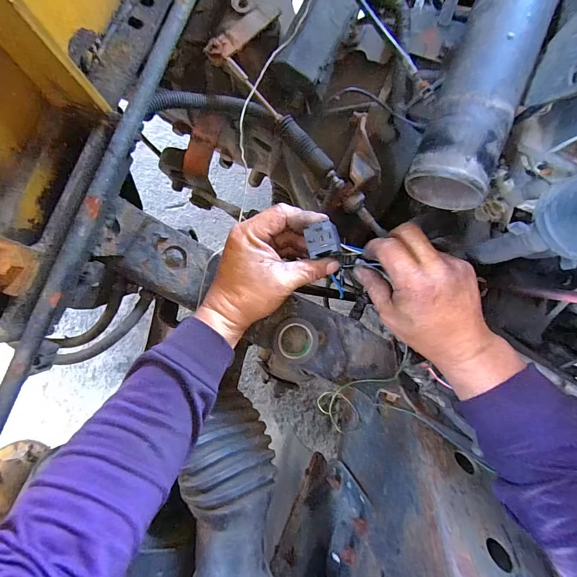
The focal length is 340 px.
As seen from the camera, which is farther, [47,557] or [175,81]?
[175,81]

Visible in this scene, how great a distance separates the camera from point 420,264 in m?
0.294

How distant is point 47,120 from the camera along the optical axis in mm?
279

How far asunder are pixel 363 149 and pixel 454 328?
9.64 inches

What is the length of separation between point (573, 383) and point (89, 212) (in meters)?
0.594

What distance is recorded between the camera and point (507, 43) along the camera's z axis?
26.1 centimetres

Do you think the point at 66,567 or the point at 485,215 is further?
the point at 485,215

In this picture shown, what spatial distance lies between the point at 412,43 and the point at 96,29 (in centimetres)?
33.0

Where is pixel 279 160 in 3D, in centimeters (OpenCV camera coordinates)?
(-1.6, -22.6, 60.0)

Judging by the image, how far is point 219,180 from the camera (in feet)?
3.365

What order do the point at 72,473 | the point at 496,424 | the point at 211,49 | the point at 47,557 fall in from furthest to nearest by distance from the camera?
1. the point at 211,49
2. the point at 496,424
3. the point at 72,473
4. the point at 47,557

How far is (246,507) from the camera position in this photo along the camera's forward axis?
13.72 inches

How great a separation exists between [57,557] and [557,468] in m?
0.360

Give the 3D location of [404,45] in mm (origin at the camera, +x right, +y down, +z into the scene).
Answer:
(133, -278, 388)

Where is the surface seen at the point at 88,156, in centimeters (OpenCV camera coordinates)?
(-16.8, -11.1, 28.5)

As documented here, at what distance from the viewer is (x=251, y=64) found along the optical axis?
489 mm

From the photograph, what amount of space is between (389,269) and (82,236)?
0.258 meters

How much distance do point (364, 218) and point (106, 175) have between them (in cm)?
28.4

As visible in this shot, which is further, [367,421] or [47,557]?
[367,421]

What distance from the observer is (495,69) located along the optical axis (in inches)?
10.31

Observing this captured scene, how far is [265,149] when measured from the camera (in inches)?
24.62

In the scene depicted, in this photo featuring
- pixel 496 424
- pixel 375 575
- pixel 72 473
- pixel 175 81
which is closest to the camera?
pixel 72 473

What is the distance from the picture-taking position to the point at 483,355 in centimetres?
29.4
